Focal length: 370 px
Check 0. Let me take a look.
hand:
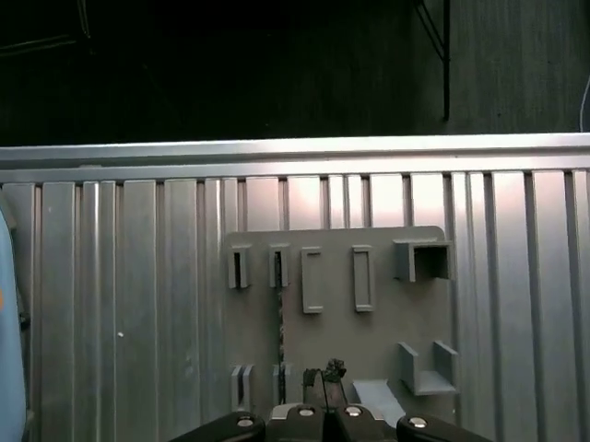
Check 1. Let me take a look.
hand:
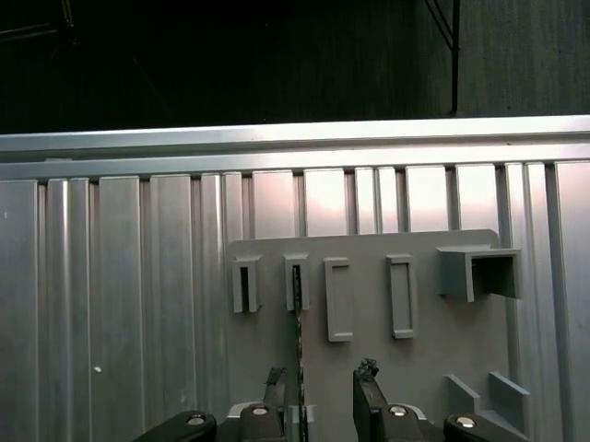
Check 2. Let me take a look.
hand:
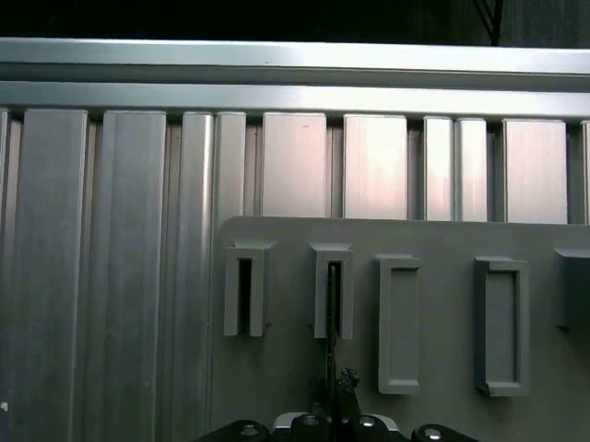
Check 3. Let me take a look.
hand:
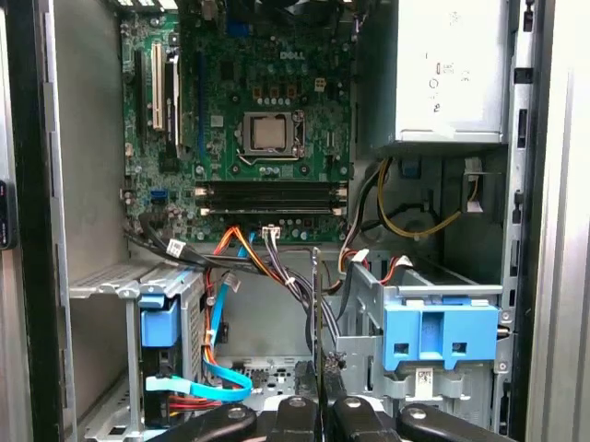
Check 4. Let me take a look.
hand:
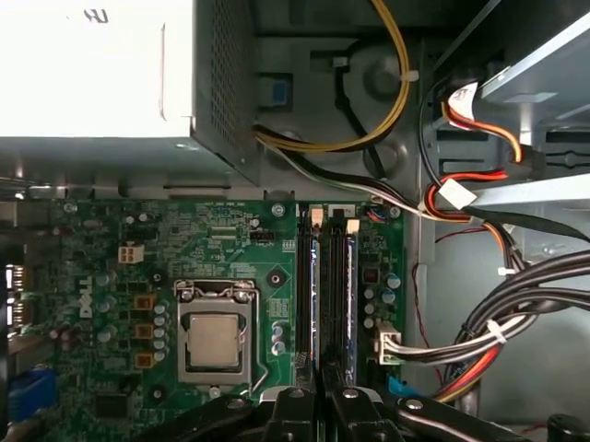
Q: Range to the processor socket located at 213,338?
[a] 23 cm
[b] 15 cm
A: [a]
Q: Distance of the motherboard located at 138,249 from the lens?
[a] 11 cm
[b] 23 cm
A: [b]
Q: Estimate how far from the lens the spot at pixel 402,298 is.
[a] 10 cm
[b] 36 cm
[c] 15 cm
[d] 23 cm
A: [d]
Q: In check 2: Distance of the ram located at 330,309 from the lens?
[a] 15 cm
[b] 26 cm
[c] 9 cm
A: [a]
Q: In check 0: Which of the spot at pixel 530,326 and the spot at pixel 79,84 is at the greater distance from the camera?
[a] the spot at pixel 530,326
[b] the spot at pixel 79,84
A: [b]
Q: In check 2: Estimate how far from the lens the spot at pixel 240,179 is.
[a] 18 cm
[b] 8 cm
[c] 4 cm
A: [a]
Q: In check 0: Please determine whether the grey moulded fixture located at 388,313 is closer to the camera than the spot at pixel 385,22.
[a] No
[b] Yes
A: [b]
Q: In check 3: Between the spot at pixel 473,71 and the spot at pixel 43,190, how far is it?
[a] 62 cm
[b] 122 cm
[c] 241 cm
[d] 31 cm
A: [d]
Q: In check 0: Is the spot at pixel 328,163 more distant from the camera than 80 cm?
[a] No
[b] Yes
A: [a]
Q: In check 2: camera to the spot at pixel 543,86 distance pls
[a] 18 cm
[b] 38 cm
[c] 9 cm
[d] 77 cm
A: [a]
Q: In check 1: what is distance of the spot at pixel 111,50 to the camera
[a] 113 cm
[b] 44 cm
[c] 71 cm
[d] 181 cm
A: [a]
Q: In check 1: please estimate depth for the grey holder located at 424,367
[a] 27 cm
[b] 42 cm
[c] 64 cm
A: [a]
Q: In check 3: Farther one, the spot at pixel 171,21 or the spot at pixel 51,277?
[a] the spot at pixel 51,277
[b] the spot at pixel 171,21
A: [b]
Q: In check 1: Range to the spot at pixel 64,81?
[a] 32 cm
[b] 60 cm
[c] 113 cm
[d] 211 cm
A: [c]
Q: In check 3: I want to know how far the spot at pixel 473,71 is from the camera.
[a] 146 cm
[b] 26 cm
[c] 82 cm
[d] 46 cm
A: [b]
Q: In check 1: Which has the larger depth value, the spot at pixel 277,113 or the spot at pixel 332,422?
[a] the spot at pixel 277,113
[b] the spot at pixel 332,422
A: [a]
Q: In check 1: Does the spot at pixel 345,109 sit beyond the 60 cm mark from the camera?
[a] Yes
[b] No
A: [a]
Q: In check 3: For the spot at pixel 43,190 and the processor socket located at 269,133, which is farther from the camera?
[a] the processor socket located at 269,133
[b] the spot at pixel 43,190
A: [a]
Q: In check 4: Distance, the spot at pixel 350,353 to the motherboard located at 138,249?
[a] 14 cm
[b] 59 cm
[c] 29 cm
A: [a]
